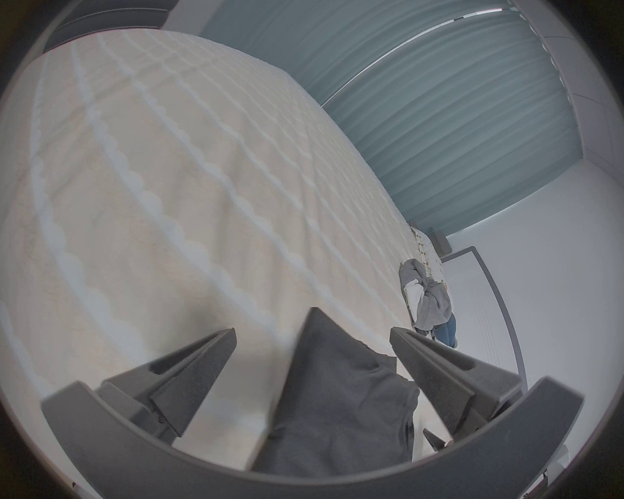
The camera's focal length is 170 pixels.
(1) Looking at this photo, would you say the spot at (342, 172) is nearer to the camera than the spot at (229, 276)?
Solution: no
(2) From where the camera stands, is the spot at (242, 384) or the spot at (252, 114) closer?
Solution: the spot at (242, 384)
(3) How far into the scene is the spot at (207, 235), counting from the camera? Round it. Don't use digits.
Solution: thirteen centimetres
